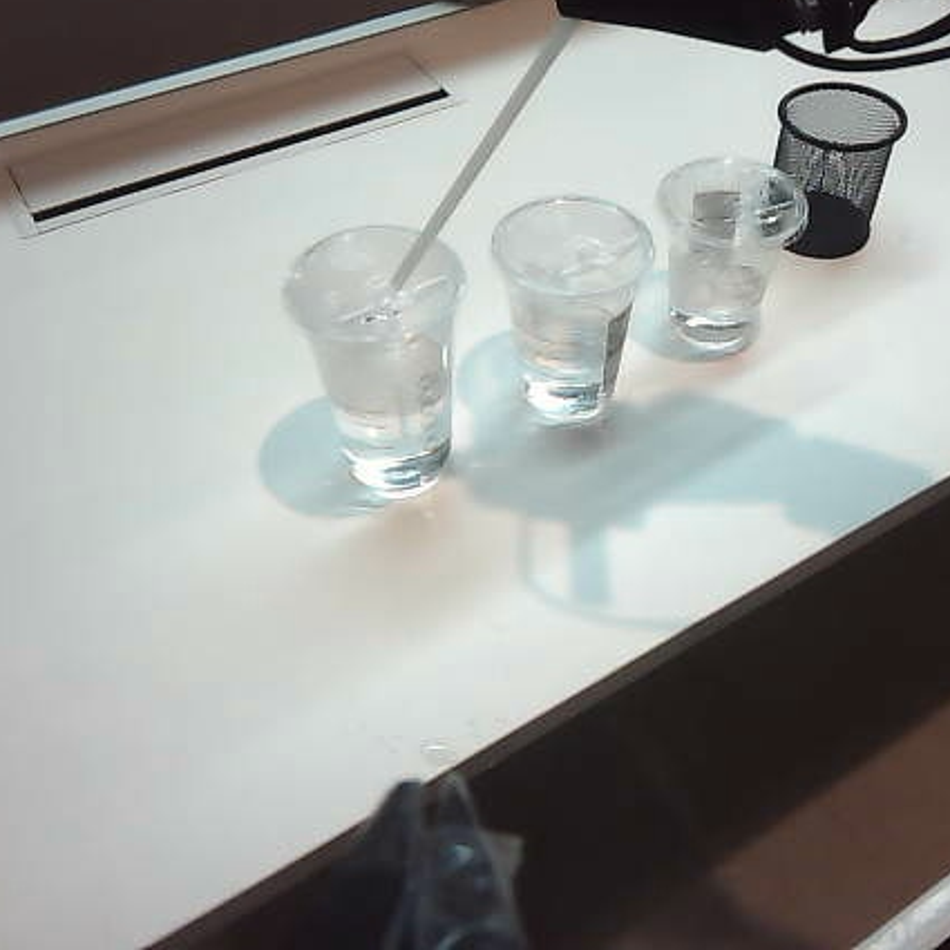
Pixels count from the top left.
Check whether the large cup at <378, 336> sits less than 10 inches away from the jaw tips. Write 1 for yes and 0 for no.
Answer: 0
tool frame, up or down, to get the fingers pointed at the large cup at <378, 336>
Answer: down
